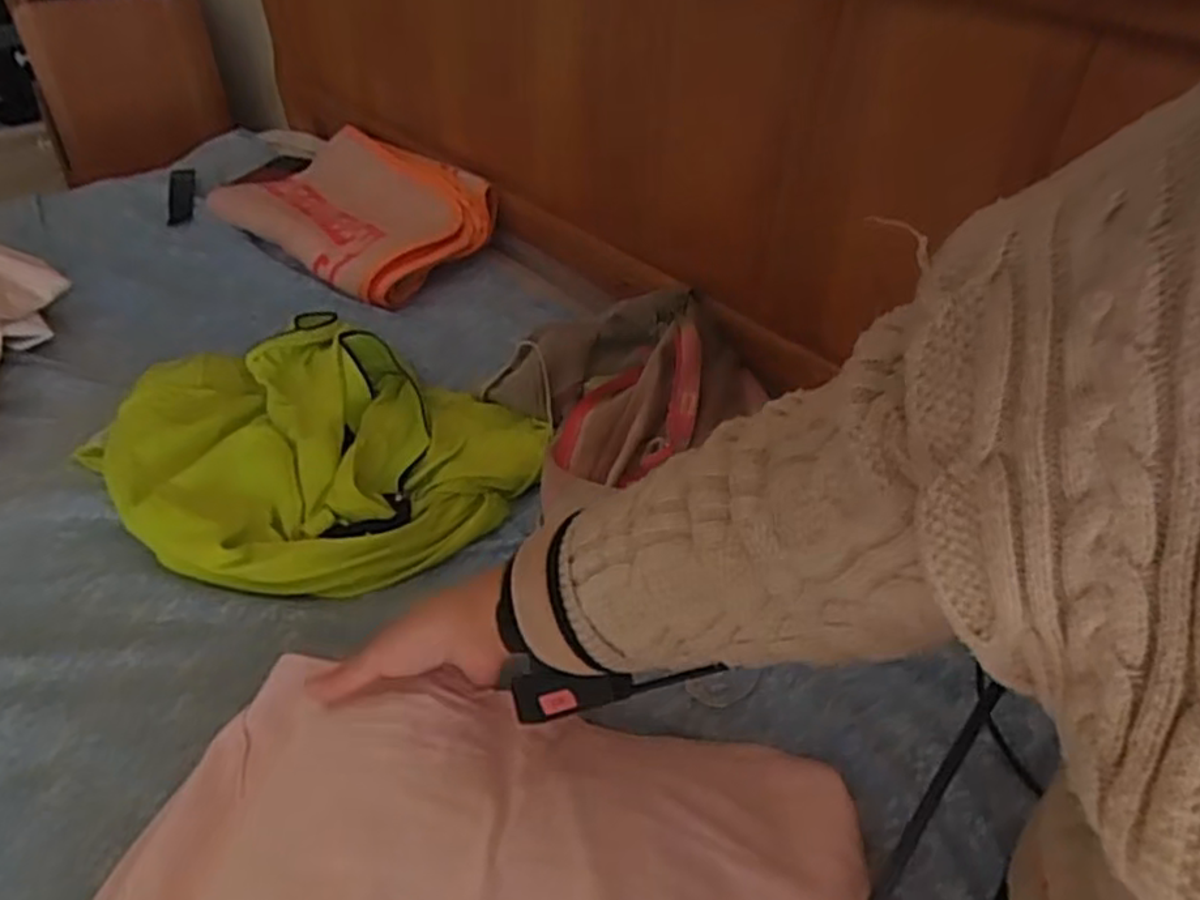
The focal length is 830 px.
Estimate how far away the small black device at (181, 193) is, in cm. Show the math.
Edge pixels: (182, 168), (179, 225)
Physical span ≈ 8.4 cm
Span in pixels = √((182 - 179)² + (225 - 168)²) = 57 px
Depth = focal length · physical span / span in pixels = 830 · 8.4 / 57 = 122.3 cm
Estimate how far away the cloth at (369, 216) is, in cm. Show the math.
Edge pixels: (207, 198), (495, 216)
Physical span ≈ 38.2 cm
Span in pixels = √((495 - 207)² + (216 - 198)²) = 289 px
Depth = focal length · physical span / span in pixels = 830 · 38.2 / 289 = 109.7 cm
